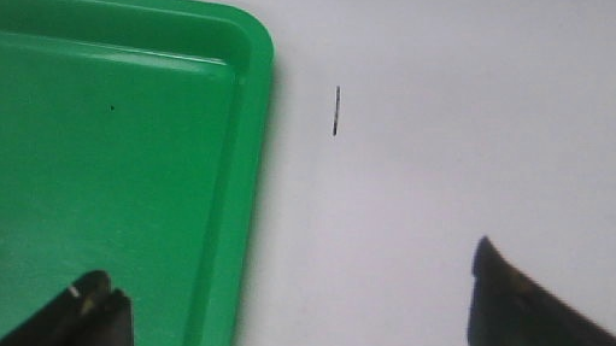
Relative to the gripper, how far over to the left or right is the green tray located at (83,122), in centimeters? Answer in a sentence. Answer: The arm's lateral step to align the jaws with the green tray located at (83,122) is 12.6 cm to the left.
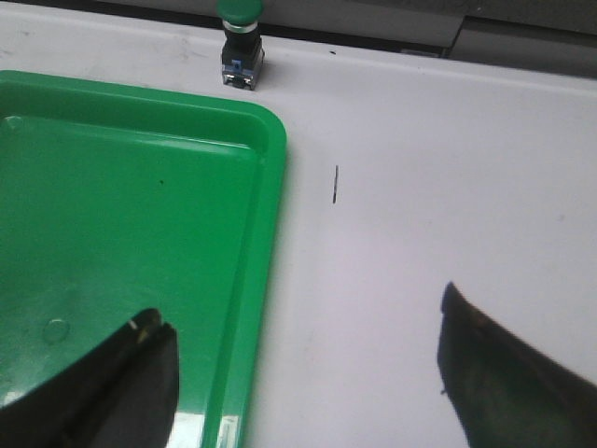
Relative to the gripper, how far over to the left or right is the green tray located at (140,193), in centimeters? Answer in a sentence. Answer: The arm's lateral step to align the jaws with the green tray located at (140,193) is 12.6 cm to the left.
